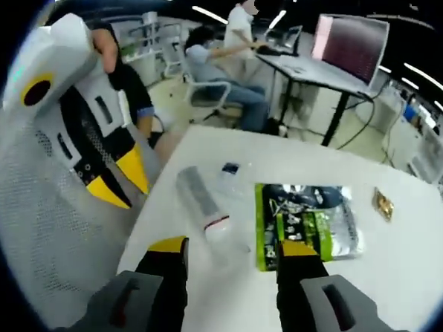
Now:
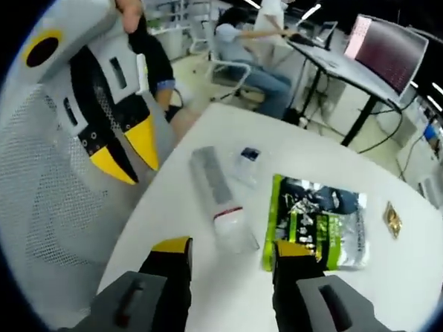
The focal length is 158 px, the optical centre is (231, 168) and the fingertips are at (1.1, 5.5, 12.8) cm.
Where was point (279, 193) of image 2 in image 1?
[262, 200]
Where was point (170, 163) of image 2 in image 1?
[159, 186]
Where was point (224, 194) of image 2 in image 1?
[211, 206]
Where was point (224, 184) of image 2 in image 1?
[210, 198]
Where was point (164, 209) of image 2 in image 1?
[158, 227]
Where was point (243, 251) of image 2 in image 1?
[235, 255]
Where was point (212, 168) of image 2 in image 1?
[197, 185]
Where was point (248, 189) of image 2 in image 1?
[232, 200]
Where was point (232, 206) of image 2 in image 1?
[219, 216]
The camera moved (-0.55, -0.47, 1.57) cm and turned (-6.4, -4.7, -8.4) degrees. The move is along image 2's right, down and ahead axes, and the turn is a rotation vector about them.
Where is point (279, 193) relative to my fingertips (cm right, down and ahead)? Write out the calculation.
In image 1: (262, 200)
Lens distortion: small
Without the rotation = (262, 200) rotated by (6.4, 4.7, 8.4) degrees = (271, 188)
Disparity in x = 271 - 279 = -8 px, too small to triangulate
Depth by eye ≈ 17.7 cm
Right of the camera ≈ 5.5 cm
Down from the camera ≈ 3.0 cm
From the fingertips = (right, down, depth) - fingertips = (5.5, 3.0, 17.7) - (1.1, 5.5, 12.8) = (4.4, -2.5, 4.9) cm
Would the fingertips close on that exact spot? no
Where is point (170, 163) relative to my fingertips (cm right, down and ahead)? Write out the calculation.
In image 1: (159, 186)
Lens distortion: small
Without the rotation = (159, 186) rotated by (6.4, 4.7, 8.4) degrees = (174, 159)
Disparity in x = 174 - 170 = 4 px, too small to triangulate
Depth by eye ≈ 18.8 cm
Right of the camera ≈ -7.7 cm
Down from the camera ≈ -0.5 cm
From the fingertips = (right, down, depth) - fingertips = (-7.7, -0.5, 18.8) - (1.1, 5.5, 12.8) = (-8.8, -6.0, 6.0) cm
Would the fingertips close on that exact spot? no
